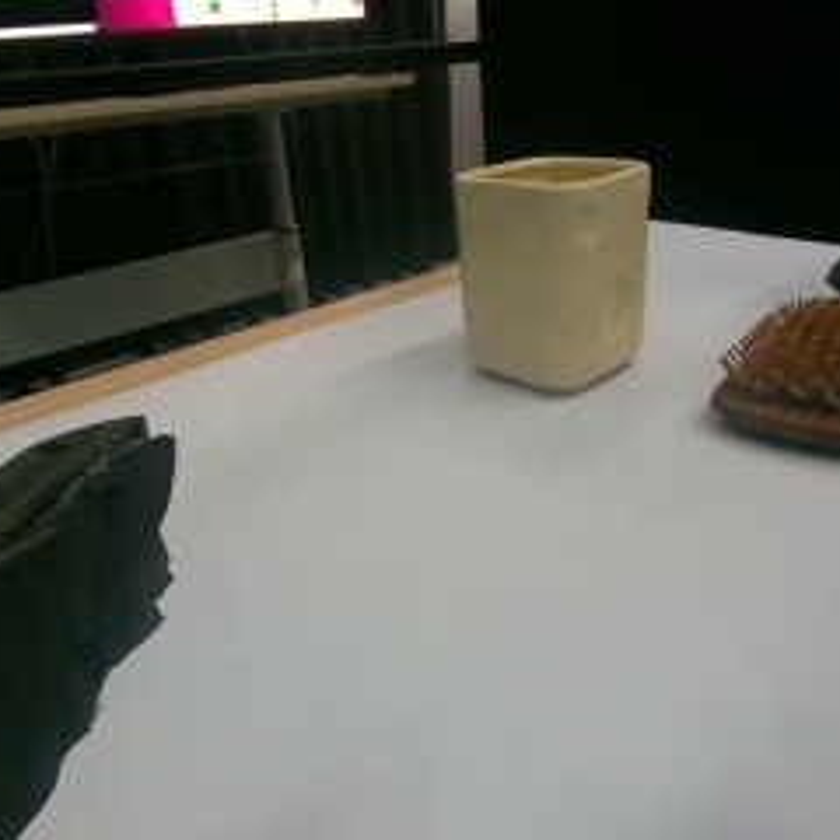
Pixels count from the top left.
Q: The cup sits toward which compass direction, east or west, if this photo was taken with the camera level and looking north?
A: East
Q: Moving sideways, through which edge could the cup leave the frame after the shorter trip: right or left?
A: Right
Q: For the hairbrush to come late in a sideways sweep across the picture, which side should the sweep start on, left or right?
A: Left
